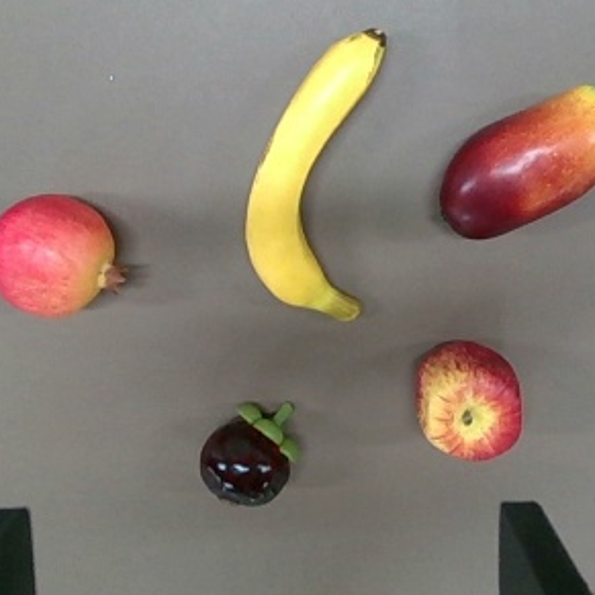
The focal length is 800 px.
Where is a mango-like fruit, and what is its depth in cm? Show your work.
Position in the image: (530, 158)
Edge pixels: (506, 117), (554, 212)
Apparent span = √((554 − 506)² + (212 − 117)²) = 106 px
Actual span ≈ 6.4 cm
Distance = focal length × actual span ÷ apparent span = 800 × 6.4 ÷ 106 = 48.3 cm
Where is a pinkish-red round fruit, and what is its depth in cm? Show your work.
Position in the image: (52, 252)
Edge pixels: (43, 194), (59, 316)
Apparent span = √((59 − 43)² + (316 − 194)²) = 123 px
Actual span ≈ 7.6 cm
Distance = focal length × actual span ÷ apparent span = 800 × 7.6 ÷ 123 = 49.4 cm
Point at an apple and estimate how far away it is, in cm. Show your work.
Position in the image: (469, 401)
Edge pixels: (469, 342), (469, 461)
Apparent span = 461 − 342 = 119 px
Actual span ≈ 7.5 cm
Distance = focal length × actual span ÷ apparent span = 800 × 7.5 ÷ 119 = 50.4 cm
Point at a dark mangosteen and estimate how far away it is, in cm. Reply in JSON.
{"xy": [248, 456], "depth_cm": 52.1}
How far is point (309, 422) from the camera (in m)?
0.568
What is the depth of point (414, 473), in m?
0.575
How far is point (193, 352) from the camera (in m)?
0.559
